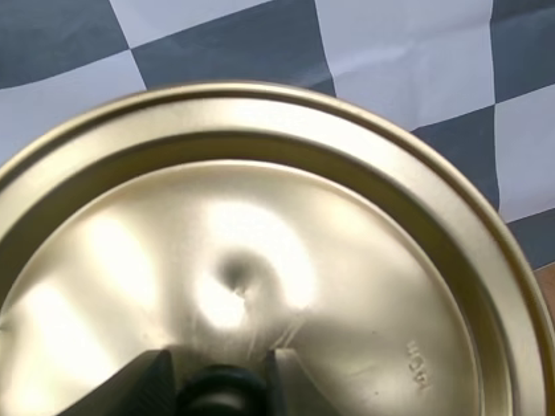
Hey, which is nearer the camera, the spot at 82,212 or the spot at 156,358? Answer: the spot at 156,358
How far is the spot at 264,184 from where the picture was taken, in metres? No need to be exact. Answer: 0.16 m
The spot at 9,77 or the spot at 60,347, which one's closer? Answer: the spot at 60,347
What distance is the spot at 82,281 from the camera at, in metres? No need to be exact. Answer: 0.15 m
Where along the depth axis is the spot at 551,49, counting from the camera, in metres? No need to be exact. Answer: 0.52 m
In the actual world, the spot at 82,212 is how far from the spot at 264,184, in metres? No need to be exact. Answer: 0.06 m
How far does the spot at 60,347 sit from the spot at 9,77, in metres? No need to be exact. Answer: 0.34 m
